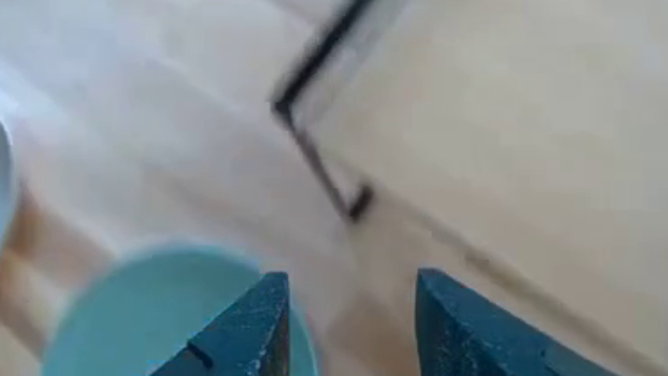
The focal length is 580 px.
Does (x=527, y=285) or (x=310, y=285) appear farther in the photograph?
(x=310, y=285)

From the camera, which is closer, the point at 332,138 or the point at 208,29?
the point at 332,138

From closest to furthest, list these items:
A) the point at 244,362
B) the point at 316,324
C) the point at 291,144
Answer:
the point at 244,362, the point at 316,324, the point at 291,144

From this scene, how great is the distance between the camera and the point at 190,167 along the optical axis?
0.42 meters

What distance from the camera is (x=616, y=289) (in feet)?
0.75

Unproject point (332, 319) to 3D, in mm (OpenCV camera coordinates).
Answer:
(-2, 86, 380)

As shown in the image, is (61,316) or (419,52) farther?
(61,316)

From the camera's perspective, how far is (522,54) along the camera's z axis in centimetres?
25.7

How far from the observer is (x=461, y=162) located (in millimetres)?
248

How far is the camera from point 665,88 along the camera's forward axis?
0.807 ft

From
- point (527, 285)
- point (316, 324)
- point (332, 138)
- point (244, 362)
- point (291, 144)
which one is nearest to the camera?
point (244, 362)

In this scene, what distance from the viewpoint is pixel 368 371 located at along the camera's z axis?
370 mm

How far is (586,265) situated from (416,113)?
0.301ft

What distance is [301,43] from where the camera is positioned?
0.43 m

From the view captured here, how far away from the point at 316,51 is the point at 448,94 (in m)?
0.06

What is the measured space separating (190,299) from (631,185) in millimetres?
274

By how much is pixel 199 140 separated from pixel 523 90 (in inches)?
9.76

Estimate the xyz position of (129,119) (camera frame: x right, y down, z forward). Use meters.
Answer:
(-0.156, -0.052, 0.435)

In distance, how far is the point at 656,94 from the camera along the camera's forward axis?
0.807ft

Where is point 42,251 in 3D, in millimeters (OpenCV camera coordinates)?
(-215, 47, 414)

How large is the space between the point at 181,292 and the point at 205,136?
4.50 inches

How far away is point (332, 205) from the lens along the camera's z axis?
401 millimetres
